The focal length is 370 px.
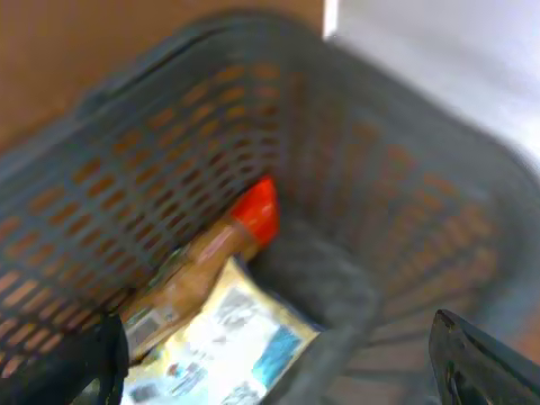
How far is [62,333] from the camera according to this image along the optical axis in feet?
1.286

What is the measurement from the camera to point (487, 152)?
23.0 cm

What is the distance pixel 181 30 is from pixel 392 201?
0.761 feet

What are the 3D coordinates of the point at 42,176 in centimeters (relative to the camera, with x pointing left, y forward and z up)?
(16.7, 27.2, 1.9)

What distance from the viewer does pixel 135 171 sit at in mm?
335

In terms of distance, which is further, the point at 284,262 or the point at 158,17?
the point at 284,262

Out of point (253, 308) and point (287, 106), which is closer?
point (287, 106)

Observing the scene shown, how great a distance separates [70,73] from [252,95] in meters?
0.168

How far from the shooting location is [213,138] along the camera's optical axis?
0.376 meters

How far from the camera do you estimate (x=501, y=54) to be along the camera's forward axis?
44.1 centimetres

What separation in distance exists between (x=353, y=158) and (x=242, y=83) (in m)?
0.126

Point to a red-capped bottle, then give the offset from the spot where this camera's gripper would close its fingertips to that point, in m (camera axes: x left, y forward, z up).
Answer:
[241, 219], offset (0.036, 0.345, 0.013)

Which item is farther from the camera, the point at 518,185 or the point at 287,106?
the point at 287,106

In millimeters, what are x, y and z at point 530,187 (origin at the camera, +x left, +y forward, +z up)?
(-157, 214, 9)

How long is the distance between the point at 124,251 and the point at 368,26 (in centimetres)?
48.0

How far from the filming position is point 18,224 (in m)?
0.283

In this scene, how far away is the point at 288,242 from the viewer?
0.483 metres

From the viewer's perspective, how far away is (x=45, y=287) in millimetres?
341

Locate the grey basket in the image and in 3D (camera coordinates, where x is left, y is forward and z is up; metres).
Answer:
(393, 158), at (-0.101, 0.296, 0.036)
